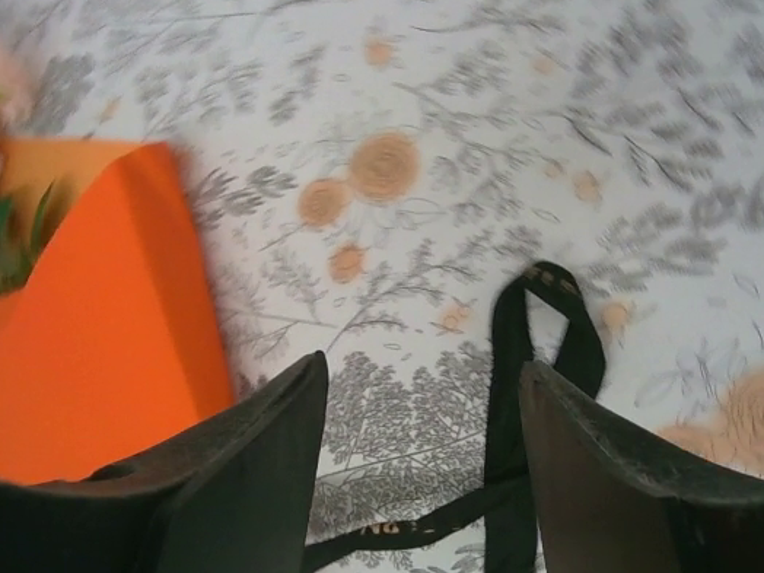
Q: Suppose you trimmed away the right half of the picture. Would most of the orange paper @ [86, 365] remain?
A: yes
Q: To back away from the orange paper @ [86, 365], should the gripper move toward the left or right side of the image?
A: right
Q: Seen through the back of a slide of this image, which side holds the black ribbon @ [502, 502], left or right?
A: left
